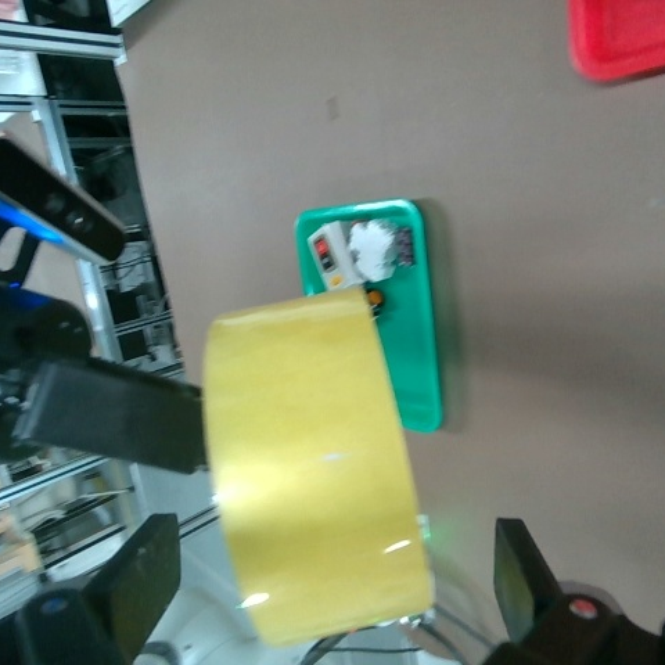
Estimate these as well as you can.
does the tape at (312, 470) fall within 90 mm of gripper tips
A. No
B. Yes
B
